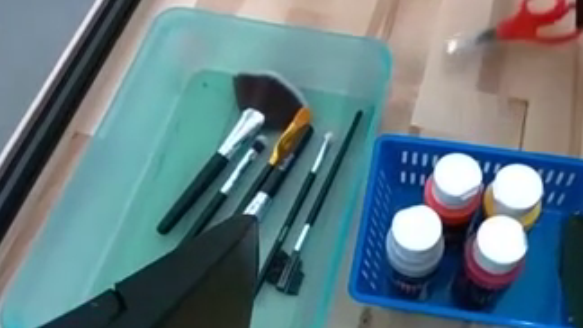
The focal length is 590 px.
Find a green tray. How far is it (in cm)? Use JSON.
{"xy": [170, 118], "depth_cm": 47.7}
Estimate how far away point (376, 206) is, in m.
0.390
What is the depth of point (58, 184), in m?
0.447
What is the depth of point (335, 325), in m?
0.391
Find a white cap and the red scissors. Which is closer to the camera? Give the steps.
White cap: pixel (502, 244), depth ≈ 30.9 cm
Red scissors: pixel (542, 9), depth ≈ 51.6 cm
Comparison: 30.9 < 51.6
Closer: white cap
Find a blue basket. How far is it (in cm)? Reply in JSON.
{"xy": [529, 307], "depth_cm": 38.9}
